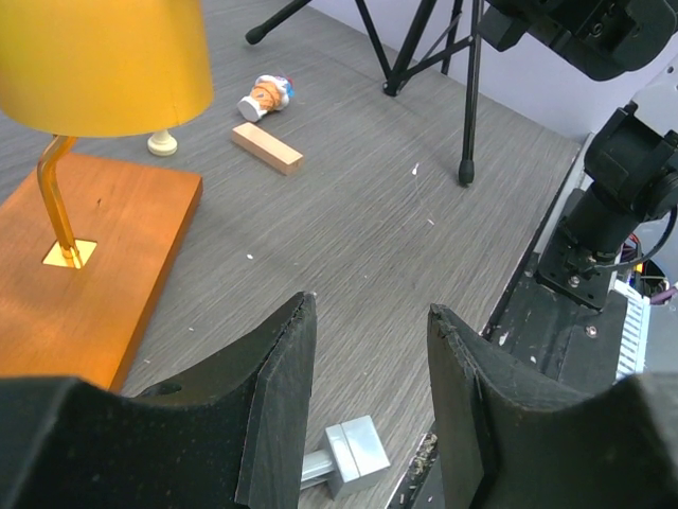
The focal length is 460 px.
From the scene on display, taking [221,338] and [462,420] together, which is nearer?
[462,420]

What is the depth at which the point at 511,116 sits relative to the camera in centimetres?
68.2

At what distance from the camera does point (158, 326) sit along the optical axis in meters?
0.33

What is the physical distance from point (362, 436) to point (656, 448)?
0.815 feet

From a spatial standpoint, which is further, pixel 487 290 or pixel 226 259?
pixel 487 290

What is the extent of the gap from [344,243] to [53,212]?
8.58 inches

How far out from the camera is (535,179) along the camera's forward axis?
1.850 feet

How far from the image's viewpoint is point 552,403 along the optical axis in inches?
2.44

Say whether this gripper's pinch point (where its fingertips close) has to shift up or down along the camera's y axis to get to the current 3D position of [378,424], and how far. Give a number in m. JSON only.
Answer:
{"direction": "down", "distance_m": 0.095}

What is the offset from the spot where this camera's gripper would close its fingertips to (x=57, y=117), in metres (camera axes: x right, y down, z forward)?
(-0.110, -0.067, 0.022)

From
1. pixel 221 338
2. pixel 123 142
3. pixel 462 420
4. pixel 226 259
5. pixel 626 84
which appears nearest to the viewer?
pixel 462 420

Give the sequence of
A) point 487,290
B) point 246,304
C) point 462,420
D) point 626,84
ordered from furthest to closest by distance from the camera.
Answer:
point 626,84
point 487,290
point 246,304
point 462,420

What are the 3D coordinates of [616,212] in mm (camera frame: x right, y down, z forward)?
(270, -41, 421)

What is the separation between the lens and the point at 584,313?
0.41m

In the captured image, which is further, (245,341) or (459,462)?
(245,341)

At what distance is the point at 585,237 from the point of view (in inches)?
17.78

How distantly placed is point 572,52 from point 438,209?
9.94 inches

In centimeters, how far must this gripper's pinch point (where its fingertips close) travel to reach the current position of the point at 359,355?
19.7

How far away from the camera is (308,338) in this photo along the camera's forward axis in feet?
0.42

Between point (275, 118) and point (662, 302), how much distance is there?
0.47 meters

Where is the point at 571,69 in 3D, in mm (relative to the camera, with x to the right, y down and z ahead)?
(358, -285, 670)

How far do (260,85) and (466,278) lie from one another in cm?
31.1

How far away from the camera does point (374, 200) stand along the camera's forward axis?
1.532 feet

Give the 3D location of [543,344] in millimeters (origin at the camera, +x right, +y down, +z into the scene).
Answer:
(177, 77, 379)

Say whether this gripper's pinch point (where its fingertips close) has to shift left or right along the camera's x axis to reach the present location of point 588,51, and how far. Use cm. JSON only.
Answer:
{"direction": "right", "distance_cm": 12.2}

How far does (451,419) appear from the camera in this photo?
9.1 centimetres

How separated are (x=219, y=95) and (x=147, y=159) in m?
0.15
